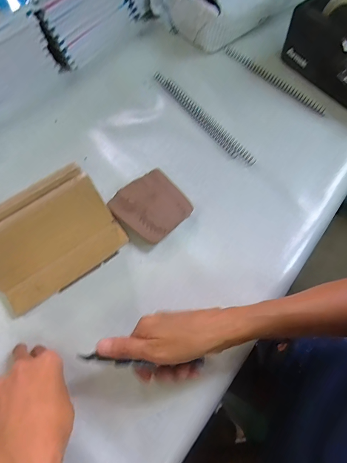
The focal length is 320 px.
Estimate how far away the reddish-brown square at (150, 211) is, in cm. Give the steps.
Endpoints: (124, 226), (173, 183)
True span: about 8.9 cm
Span in pixels = sqrt((173 - 124)^2 + (226 - 183)^2) = 65 px
Depth = focal length * true span / span in pixels = 320 * 8.9 / 65 = 43.8 cm
